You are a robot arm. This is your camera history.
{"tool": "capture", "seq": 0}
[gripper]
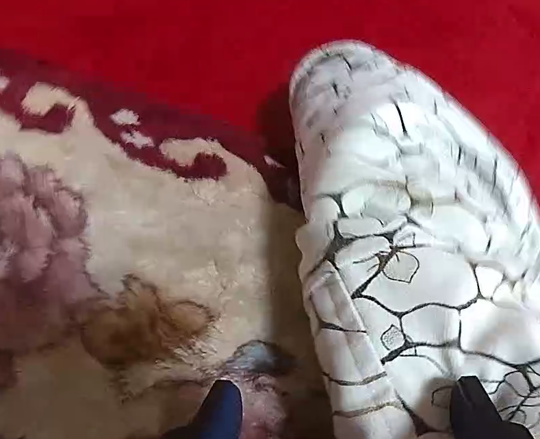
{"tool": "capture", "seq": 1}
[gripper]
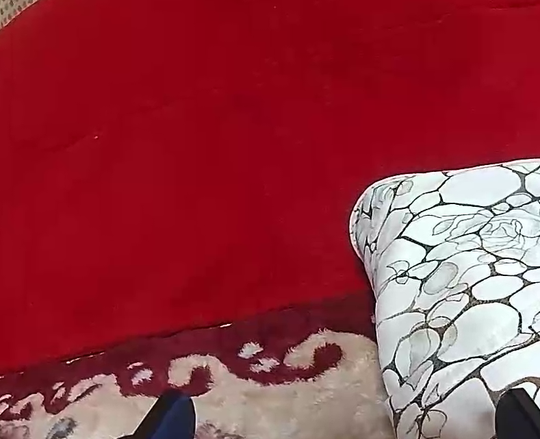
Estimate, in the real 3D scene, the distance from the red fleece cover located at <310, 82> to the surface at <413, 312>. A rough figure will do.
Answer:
300 mm
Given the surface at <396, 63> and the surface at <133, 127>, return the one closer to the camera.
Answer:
the surface at <396, 63>
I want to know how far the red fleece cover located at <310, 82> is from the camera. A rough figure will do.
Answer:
416 mm
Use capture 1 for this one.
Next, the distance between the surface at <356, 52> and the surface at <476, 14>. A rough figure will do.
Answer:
140 mm
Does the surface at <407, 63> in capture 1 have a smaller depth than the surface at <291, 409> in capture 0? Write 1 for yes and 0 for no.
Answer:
0
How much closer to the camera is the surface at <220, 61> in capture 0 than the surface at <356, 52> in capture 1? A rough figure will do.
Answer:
89 mm
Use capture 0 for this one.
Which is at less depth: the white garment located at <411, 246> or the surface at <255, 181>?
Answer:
the white garment located at <411, 246>
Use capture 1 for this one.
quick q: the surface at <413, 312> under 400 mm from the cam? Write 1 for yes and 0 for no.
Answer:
1
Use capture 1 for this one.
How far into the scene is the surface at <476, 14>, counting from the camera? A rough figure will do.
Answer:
376 mm
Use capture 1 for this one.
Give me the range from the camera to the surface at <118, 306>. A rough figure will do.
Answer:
417 mm
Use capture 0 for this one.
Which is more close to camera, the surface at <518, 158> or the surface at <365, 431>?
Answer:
the surface at <365, 431>
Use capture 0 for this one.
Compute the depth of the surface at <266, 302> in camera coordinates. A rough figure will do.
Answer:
193 mm
